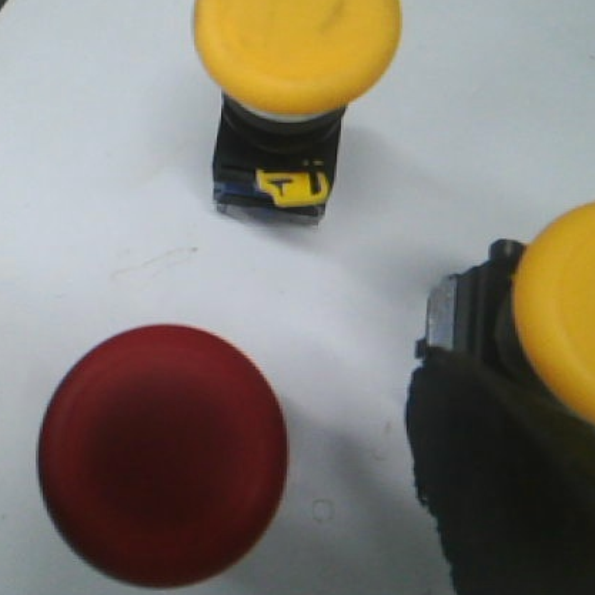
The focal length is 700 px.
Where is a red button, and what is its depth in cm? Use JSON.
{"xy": [164, 435], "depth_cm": 10.6}
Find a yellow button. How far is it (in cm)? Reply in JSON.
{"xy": [298, 10], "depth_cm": 12.7}
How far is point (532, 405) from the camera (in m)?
0.089
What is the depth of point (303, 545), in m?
0.170
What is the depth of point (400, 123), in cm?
20.1
